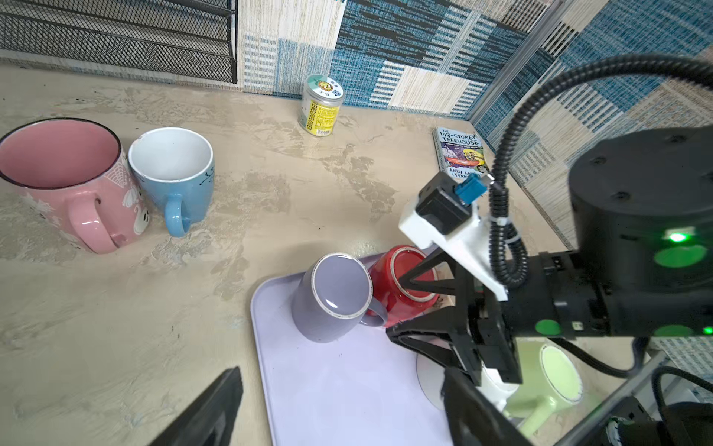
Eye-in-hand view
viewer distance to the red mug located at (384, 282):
317 millimetres
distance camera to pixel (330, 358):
318 millimetres
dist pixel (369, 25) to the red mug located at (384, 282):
540 millimetres
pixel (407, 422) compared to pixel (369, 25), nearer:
pixel (407, 422)
